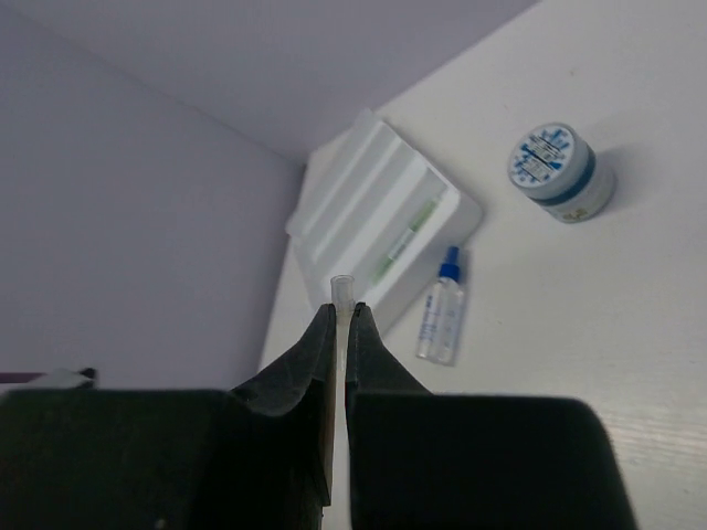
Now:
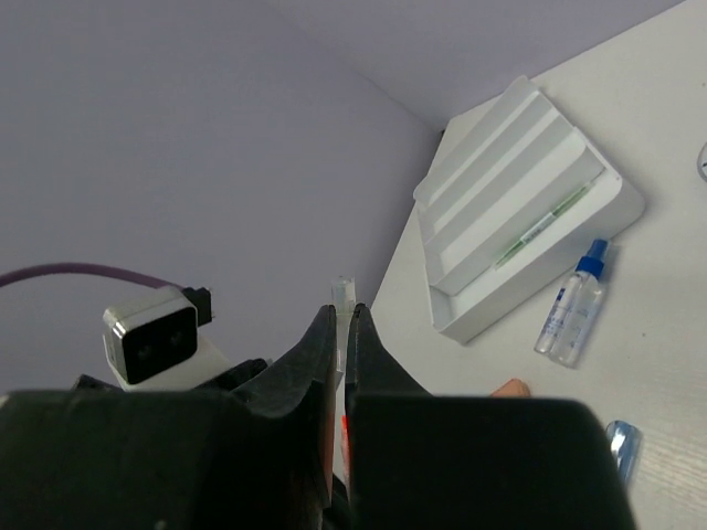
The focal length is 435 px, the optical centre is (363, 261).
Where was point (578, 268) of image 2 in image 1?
[440, 275]
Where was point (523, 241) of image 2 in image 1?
[391, 258]
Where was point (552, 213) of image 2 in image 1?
[411, 229]
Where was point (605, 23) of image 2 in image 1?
[426, 61]
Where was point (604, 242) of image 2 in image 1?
[456, 248]
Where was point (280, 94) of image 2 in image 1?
[130, 147]
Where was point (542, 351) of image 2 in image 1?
[423, 356]
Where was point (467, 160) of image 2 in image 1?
[332, 190]
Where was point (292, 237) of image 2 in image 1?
[167, 293]
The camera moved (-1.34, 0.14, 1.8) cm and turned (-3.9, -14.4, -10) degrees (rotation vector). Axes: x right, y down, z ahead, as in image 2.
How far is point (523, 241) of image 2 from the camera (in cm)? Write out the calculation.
In image 1: (391, 258)
Lens distortion: small
Corrected for the turn = (391, 258) rotated by (3.9, 14.4, 10) degrees = (507, 243)
Disparity in x = 507 - 523 = -16 px
Pixels from centre = 507 - 363 = 144 px
Depth = (focal length * move right - pixels from centre * move ahead) / disparity = (435 * (-1.34) - 144 * 1.8) / (-16) = (-582.9 - 259.2) / (-16) = -842.1 / (-16) = 52.6 cm
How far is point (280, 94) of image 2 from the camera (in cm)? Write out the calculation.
In image 1: (130, 147)
Lens distortion: small
Corrected for the turn = (130, 147) rotated by (3.9, 14.4, 10) degrees = (276, 99)
Disparity in y = 99 - 94 = 5 px, too small to triangulate
Estimated depth ~ 79.5 cm
